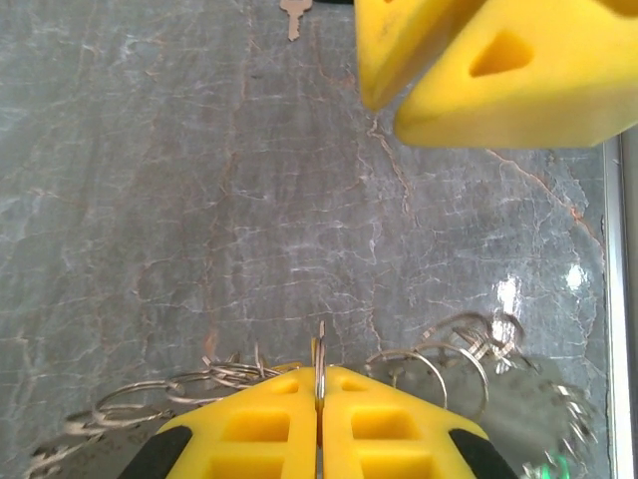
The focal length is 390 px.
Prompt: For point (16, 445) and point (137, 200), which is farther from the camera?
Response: Point (137, 200) is deeper.

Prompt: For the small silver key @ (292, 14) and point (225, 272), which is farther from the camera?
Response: The small silver key @ (292, 14) is deeper.

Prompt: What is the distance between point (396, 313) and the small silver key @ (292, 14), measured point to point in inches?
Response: approx 9.4 in

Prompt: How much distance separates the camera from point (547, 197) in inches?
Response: Approximately 9.0 in.

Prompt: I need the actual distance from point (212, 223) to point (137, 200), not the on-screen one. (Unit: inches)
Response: roughly 1.9 in

